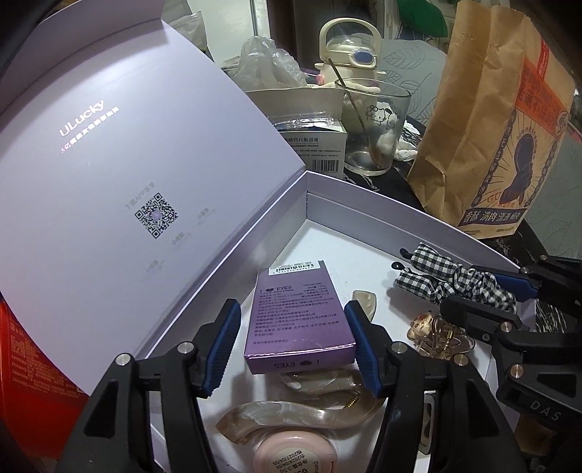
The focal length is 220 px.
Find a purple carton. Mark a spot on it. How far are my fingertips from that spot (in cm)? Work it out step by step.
Where the fingertips would meet: pixel (289, 304), depth ≈ 13.1 cm
Purple carton: pixel (298, 327), depth ≈ 10.2 cm
Forward = object depth − fingertip depth = 10.2 − 13.1 = -2.9 cm
Right of the fingertips ≈ 0.4 cm
Down from the fingertips ≈ 0.4 cm
Distance = √(forward² + right² + down²) = √((-2.9)² + 0.4² + 0.4²) = 3.0 cm
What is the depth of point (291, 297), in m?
0.12
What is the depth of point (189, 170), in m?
0.12
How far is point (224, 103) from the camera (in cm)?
13.2
